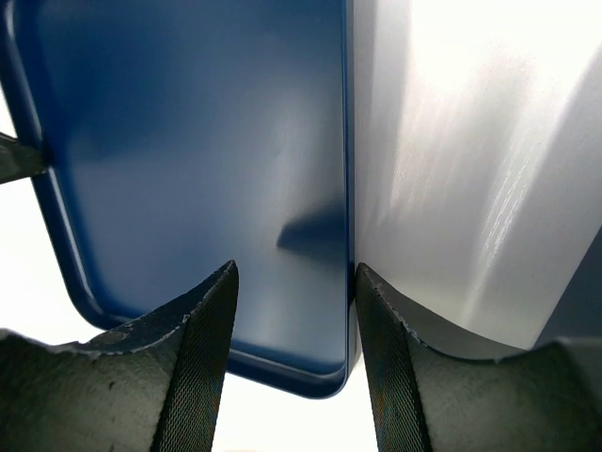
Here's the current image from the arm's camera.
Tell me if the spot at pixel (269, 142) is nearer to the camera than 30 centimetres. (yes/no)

yes

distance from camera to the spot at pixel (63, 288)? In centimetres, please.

about 27.2 centimetres

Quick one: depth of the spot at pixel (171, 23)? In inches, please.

about 5.8 inches

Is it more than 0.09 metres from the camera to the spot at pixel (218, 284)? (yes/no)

yes

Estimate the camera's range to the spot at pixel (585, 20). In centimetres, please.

about 9.7 centimetres

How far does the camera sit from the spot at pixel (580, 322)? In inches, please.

about 4.4 inches

